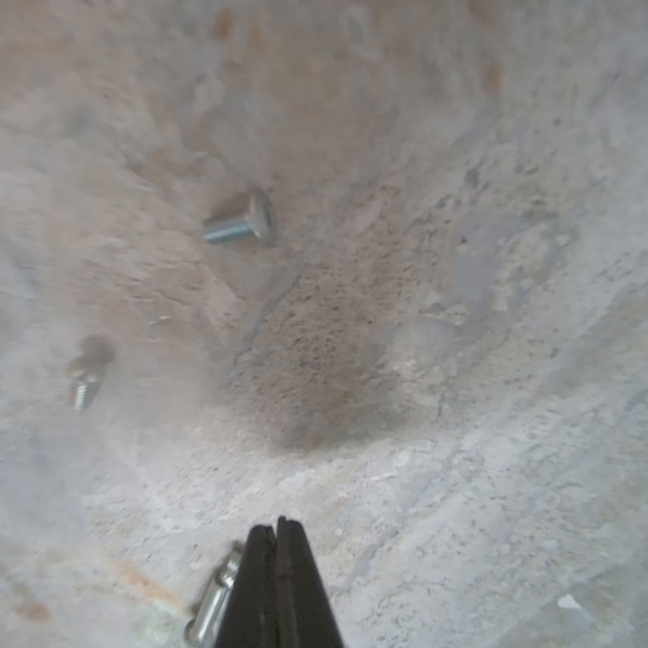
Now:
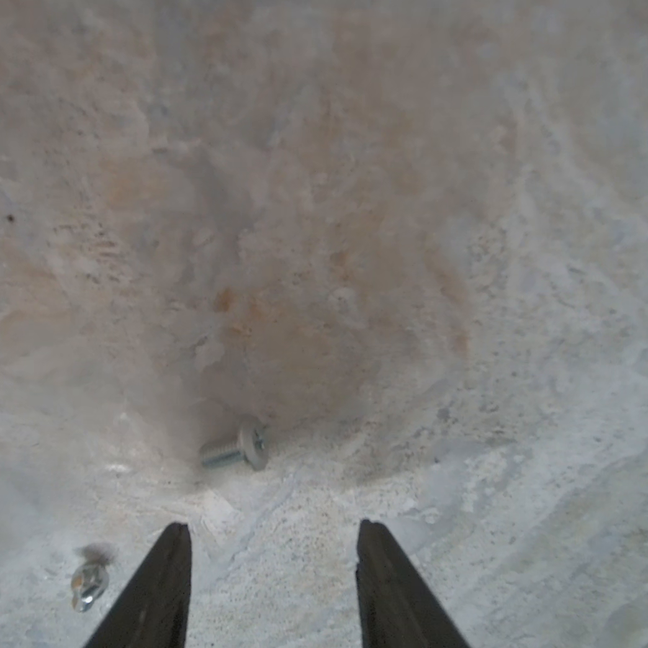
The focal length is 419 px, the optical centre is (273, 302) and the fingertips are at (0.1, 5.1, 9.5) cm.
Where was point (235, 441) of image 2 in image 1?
[243, 212]
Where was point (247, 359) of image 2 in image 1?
[249, 101]
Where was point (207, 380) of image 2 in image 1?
[206, 129]
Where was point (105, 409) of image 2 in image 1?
[101, 167]
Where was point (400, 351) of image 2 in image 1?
[421, 90]
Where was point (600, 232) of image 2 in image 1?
out of view
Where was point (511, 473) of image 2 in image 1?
[553, 260]
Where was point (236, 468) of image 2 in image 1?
[238, 244]
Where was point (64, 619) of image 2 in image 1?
[64, 428]
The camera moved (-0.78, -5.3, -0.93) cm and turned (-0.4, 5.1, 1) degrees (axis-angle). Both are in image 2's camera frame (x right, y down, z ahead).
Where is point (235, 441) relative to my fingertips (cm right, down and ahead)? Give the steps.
Match in image 1: (243, 212)
Lens distortion: small
Without the rotation = (243, 212) rotated by (0.4, -5.1, -1) degrees = (203, 209)
Shift in y = 209 - 441 = -232 px
Pixels from centre = 209 - 302 = -93 px
Depth = (focal length · move down - pixels from centre · move ahead) / shift = (419 · (-5.3) - (-93) · (-0.93)) / (-232) = (-2220.7 - 86.49) / (-232) = -2307.19 / (-232) = 9.9 cm
Right of the camera ≈ -0.9 cm
Down from the camera ≈ 3.1 cm
From the fingertips = (right, down, depth) - fingertips = (-0.9, 3.1, 9.9) - (0.1, 5.1, 9.5) = (-1.0, -2.0, 0.4) cm
Between the fingers? maybe
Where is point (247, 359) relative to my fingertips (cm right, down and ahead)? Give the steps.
Match in image 1: (249, 101)
Lens distortion: small
Without the rotation = (249, 101) rotated by (0.4, -5.1, -1) degrees = (208, 96)
Shift in y = 96 - 359 = -263 px
Pixels from centre = 96 - 302 = -206 px
Depth = (focal length · move down - pixels from centre · move ahead) / shift = (419 · (-5.3) - (-206) · (-0.93)) / (-263) = (-2220.7 - 191.58) / (-263) = -2412.28 / (-263) = 9.2 cm
Right of the camera = (x - centre x) · depth / focal length = (247 - 273) · 9.2 / 419 = -0.6 cm
Down from the camera = (y - centre y) · depth / focal length = (359 - 302) · 9.2 / 419 = 1.3 cm
From the fingertips = (right, down, depth) - fingertips = (-0.6, 1.3, 9.2) - (0.1, 5.1, 9.5) = (-0.7, -3.8, -0.3) cm
Between the fingers? no
